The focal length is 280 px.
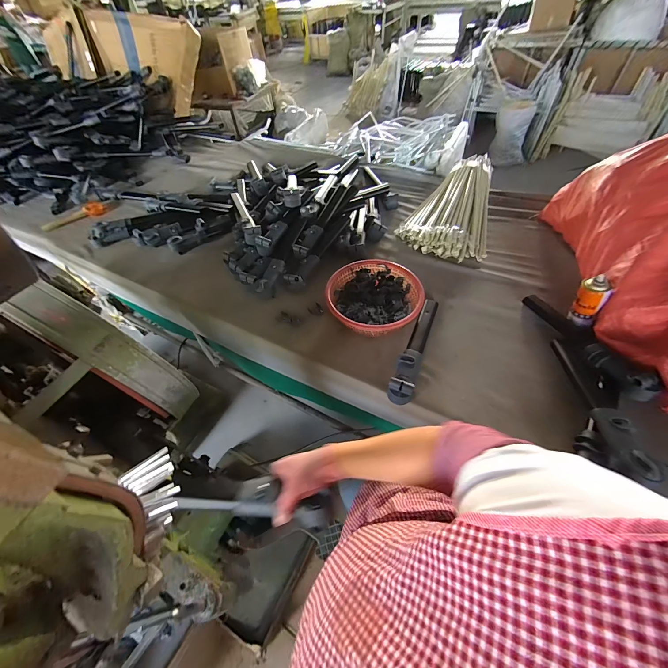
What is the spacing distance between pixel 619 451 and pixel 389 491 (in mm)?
498

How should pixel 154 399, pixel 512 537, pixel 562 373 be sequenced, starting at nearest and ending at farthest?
pixel 512 537, pixel 154 399, pixel 562 373

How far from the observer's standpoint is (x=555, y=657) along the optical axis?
0.13m

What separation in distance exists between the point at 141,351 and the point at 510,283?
1110 mm

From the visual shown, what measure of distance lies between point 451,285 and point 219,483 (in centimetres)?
103.2

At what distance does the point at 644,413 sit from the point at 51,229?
8.031ft

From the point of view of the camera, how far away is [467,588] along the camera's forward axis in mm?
171

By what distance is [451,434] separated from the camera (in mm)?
358

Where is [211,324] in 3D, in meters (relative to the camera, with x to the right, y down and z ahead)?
(-0.463, -0.034, 1.070)

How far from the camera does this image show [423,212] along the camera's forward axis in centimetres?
121.4

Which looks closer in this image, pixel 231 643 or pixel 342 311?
pixel 342 311

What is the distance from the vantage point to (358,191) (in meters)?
1.24

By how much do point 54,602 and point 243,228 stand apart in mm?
1137

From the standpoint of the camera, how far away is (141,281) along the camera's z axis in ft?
4.05

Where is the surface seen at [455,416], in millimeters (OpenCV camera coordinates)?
(320, 218, 745)

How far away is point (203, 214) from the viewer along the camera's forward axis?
1359 mm

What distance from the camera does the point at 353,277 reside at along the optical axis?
3.260 feet

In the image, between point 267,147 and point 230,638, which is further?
point 267,147

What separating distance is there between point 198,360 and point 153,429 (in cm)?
86.8

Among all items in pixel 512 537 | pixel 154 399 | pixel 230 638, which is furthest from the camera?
pixel 230 638

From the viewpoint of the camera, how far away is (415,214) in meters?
1.22

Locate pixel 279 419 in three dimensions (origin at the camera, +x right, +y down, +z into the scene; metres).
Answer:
(-0.301, 0.475, 1.565)

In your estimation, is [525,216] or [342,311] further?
[525,216]
